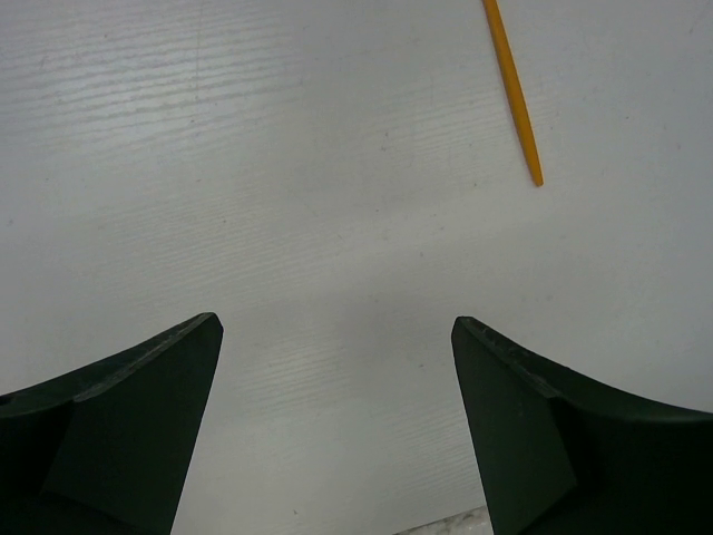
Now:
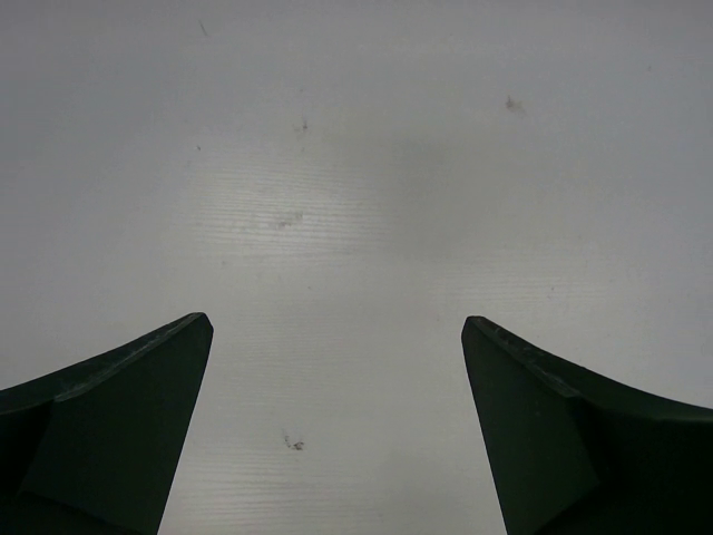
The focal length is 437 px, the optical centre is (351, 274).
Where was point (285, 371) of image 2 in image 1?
[26, 349]
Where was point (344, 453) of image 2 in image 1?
hidden
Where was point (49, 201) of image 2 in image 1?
out of view
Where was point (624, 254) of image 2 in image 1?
[486, 53]
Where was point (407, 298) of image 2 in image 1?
[168, 200]
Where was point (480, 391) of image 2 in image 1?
on the gripper
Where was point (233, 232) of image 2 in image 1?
out of view
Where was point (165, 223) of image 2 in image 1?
out of view
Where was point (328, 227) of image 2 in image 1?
[0, 116]
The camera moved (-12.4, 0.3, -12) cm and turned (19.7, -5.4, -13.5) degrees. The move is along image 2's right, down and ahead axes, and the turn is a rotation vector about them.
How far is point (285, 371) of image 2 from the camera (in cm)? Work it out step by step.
In image 1: (26, 349)
Lens distortion: small
Corrected for the turn = (26, 349) rotated by (-19.7, 5.4, 13.5) degrees = (34, 427)
Shift in x = 34 − 285 = -251 px
Pixels from centre = 34 − 351 = -317 px
Depth = (focal length × move right − pixels from centre × move ahead) / shift = (437 × (-12.4) − (-317) × (-12)) / (-251) = (-5418.8 − 3804) / (-251) = -9222.8 / (-251) = 36.7 cm
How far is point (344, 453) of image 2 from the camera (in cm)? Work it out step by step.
In image 1: hidden, so can't triangulate
Depth by eye ≈ 35.5 cm
